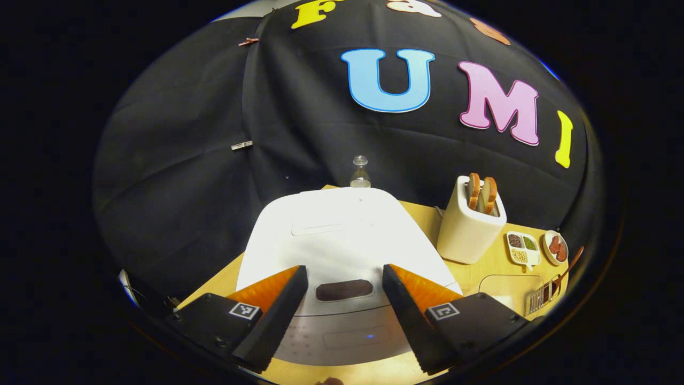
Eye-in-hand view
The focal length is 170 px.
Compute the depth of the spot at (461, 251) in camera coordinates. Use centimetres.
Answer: Approximately 29.6 centimetres.
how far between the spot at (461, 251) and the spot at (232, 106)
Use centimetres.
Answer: Approximately 97.7 centimetres.
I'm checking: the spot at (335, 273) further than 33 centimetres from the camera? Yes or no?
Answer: No.
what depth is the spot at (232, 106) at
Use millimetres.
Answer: Approximately 526 millimetres.
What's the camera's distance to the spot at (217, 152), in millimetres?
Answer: Approximately 557 millimetres.
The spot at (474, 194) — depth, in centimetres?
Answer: Approximately 28.2 centimetres.
